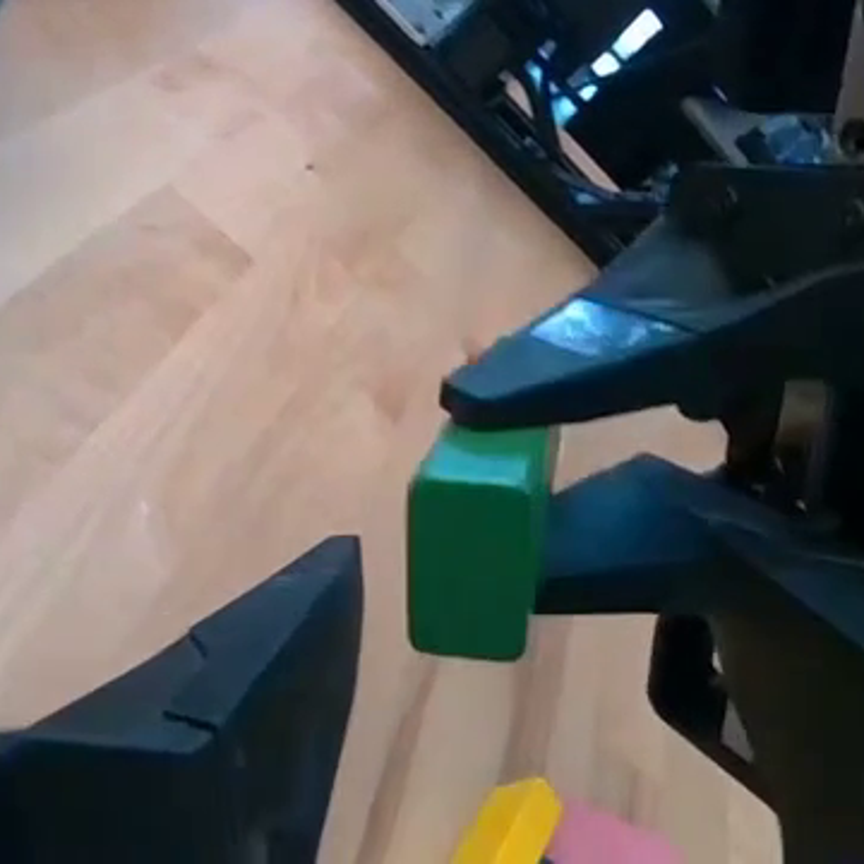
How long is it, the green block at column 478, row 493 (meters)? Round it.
Taking its longest dimension, the green block at column 478, row 493 measures about 0.03 m.
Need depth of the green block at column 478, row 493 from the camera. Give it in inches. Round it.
Relative to the camera, the green block at column 478, row 493 sits at a depth of 4 in.
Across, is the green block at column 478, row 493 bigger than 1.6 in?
no
